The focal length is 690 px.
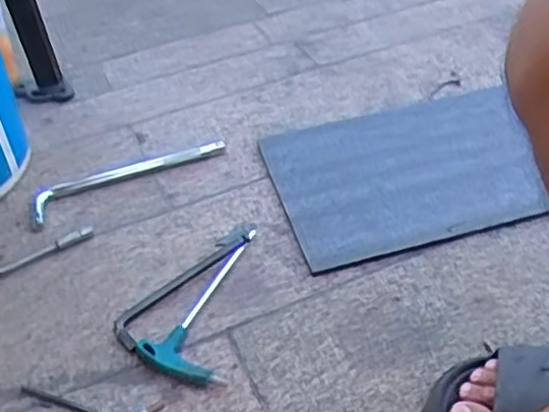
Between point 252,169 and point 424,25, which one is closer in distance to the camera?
point 252,169

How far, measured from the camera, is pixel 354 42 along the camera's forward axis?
1075 mm

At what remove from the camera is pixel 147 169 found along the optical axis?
0.874 m

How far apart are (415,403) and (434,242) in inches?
7.73

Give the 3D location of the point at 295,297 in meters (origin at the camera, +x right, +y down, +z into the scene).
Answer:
(0.021, 0.094, 0.711)

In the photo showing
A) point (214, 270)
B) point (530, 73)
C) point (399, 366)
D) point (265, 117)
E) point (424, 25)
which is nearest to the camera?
point (530, 73)

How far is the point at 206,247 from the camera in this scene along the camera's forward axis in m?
0.768

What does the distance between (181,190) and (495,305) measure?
38.7cm

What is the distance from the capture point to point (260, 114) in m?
0.943

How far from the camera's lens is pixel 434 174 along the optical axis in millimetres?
822

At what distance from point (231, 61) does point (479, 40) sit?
0.384 m

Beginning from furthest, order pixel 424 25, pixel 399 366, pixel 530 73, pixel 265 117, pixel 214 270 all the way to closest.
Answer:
1. pixel 424 25
2. pixel 265 117
3. pixel 214 270
4. pixel 399 366
5. pixel 530 73

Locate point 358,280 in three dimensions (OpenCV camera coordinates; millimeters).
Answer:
(87, 77, 718)

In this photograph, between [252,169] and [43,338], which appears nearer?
[43,338]

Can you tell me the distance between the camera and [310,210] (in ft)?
2.640

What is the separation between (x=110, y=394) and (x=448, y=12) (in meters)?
0.813

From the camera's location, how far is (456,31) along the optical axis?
1.088 metres

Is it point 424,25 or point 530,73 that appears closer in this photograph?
point 530,73

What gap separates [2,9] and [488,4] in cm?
74.3

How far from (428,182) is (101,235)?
15.09 inches

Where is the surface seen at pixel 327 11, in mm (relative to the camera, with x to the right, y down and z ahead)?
(88, -320, 1139)

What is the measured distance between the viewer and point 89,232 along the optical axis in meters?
0.796

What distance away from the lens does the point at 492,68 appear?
100.2cm
